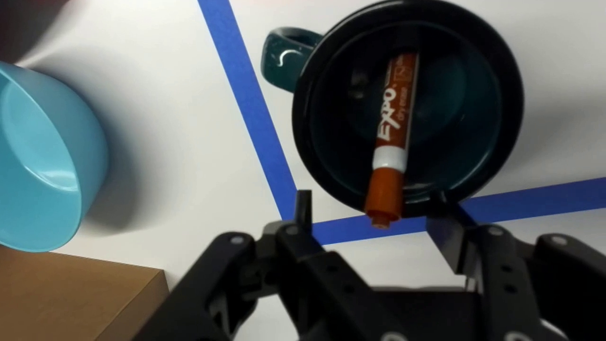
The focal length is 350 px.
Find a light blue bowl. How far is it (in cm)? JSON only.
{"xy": [85, 157], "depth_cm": 27.6}
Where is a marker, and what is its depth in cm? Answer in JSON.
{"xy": [397, 109], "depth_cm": 18.2}
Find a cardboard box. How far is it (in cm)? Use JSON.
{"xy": [70, 303], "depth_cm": 33.6}
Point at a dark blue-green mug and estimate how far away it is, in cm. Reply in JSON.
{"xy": [512, 90], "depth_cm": 14.4}
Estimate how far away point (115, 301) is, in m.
0.338
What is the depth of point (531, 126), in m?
0.232
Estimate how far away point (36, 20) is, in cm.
28.9
